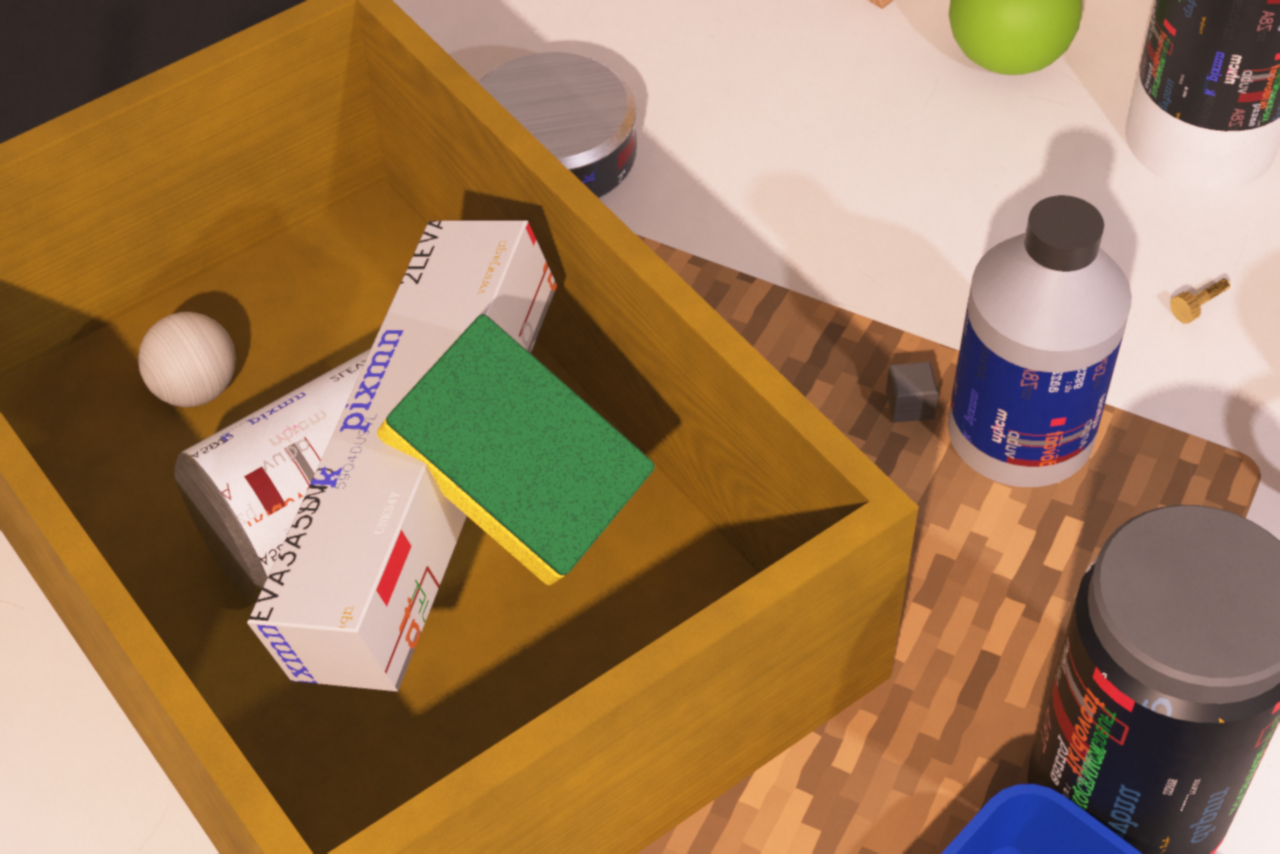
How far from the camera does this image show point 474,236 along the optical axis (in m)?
0.812

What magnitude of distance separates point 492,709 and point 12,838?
0.636 feet

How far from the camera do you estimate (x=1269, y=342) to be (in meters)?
0.931

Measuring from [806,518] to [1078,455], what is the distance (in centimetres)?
15.8

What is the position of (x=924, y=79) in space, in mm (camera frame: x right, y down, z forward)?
(149, -182, 1046)

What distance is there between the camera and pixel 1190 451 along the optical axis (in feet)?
2.927

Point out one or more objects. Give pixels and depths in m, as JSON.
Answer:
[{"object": "bottle", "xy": [1039, 348], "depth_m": 0.809}, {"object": "box", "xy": [381, 495], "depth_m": 0.734}]

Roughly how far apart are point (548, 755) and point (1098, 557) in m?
0.199

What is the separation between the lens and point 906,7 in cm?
108.1

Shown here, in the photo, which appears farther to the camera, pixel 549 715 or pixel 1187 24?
pixel 1187 24

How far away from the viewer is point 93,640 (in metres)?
0.771

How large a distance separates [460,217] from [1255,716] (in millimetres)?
441

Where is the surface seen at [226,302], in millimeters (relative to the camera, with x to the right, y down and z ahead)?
(-197, -59, 952)

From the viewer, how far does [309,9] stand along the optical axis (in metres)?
0.904

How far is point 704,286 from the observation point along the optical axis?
0.958 metres

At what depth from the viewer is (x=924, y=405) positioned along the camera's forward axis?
896 millimetres

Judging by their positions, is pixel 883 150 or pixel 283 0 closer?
pixel 883 150

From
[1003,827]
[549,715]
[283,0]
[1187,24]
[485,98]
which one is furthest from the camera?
[283,0]
